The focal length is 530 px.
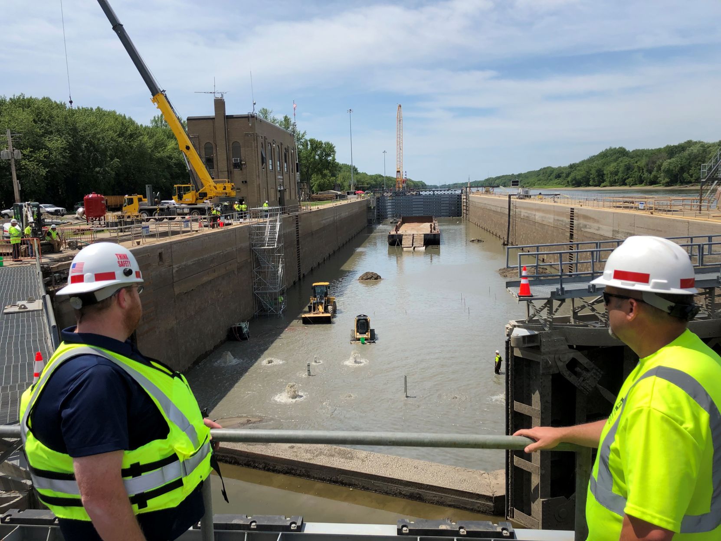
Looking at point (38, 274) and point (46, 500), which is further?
point (38, 274)

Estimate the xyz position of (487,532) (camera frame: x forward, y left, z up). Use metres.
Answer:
(2.58, -0.62, -1.29)

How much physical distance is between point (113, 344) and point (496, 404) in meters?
12.6

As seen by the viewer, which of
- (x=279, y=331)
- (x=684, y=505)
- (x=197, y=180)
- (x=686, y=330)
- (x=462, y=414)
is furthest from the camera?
(x=197, y=180)

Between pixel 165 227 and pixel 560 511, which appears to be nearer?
pixel 560 511

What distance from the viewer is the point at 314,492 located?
9586 mm

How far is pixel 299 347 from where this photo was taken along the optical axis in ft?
61.3

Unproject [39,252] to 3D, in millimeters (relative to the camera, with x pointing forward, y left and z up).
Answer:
(16422, 10013, 568)

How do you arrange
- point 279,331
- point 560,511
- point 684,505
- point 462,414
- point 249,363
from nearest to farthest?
1. point 684,505
2. point 560,511
3. point 462,414
4. point 249,363
5. point 279,331

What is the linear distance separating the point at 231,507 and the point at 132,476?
27.9 feet

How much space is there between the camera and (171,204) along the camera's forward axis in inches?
1249

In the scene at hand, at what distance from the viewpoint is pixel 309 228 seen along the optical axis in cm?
3700

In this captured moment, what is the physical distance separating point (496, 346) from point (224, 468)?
10659 mm

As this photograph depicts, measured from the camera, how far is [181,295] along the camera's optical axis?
54.1 ft

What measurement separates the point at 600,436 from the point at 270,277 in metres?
24.0

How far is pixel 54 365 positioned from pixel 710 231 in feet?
66.5

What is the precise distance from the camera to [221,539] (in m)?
2.64

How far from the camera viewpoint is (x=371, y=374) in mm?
15828

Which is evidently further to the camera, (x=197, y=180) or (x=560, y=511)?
(x=197, y=180)

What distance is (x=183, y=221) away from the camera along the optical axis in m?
21.9

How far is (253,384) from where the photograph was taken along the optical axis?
15273 millimetres

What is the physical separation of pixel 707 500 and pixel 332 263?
133 ft

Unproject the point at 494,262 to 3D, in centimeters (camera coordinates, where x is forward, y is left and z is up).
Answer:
(3841, -979, 57)
